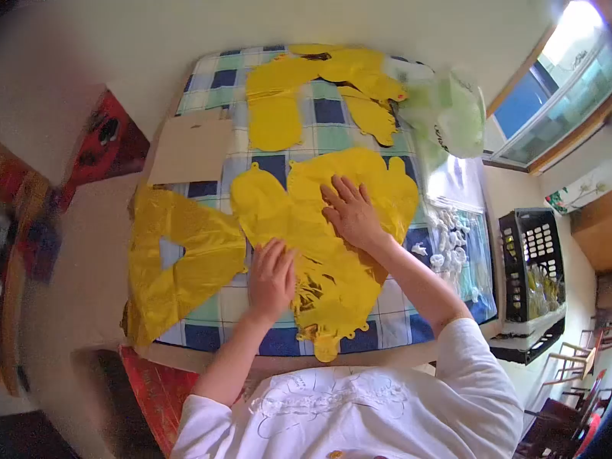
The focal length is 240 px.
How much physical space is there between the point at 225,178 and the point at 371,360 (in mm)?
465

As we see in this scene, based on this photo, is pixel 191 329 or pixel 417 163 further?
pixel 417 163

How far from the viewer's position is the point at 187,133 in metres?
0.488

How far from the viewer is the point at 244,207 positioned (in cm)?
45.5

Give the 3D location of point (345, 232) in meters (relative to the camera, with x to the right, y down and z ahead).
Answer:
(0.075, 0.006, 0.447)

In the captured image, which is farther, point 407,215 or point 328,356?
point 407,215

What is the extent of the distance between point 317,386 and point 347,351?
0.096m

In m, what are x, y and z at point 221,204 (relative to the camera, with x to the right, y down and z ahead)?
(-0.170, -0.051, 0.453)

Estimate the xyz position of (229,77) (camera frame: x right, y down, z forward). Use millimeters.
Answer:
(-223, -451, 565)

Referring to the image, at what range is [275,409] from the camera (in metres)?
0.246

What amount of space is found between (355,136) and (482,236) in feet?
1.356

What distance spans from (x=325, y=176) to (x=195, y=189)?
0.913 feet

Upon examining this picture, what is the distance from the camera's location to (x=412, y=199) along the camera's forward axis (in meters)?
0.476

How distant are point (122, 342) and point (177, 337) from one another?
7.16 inches

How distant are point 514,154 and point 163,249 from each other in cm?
283.6

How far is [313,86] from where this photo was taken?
561 mm

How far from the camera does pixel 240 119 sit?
508mm

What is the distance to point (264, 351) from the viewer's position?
0.382m

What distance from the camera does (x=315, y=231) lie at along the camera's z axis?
456 millimetres

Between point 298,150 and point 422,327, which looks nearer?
point 422,327

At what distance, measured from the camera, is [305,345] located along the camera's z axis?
389 millimetres
